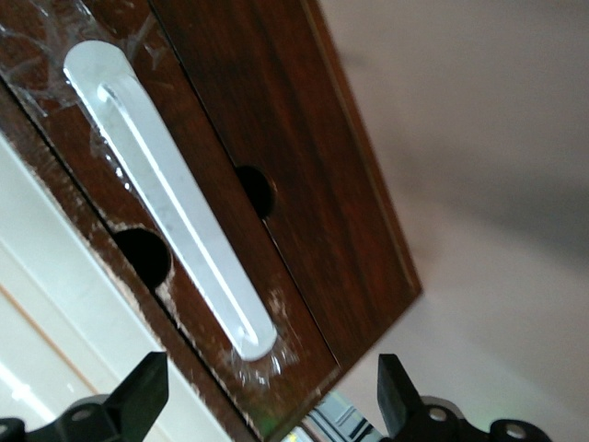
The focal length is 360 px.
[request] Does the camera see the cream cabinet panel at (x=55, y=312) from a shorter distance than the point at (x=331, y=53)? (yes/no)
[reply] Yes.
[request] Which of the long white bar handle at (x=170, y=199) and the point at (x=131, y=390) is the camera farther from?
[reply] long white bar handle at (x=170, y=199)
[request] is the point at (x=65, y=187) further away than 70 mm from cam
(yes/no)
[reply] Yes.
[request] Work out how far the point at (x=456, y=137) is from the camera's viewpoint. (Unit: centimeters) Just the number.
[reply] 23.3
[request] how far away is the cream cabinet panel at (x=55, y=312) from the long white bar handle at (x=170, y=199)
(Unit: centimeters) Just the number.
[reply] 8.8
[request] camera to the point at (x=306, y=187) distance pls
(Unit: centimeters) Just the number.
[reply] 26.4
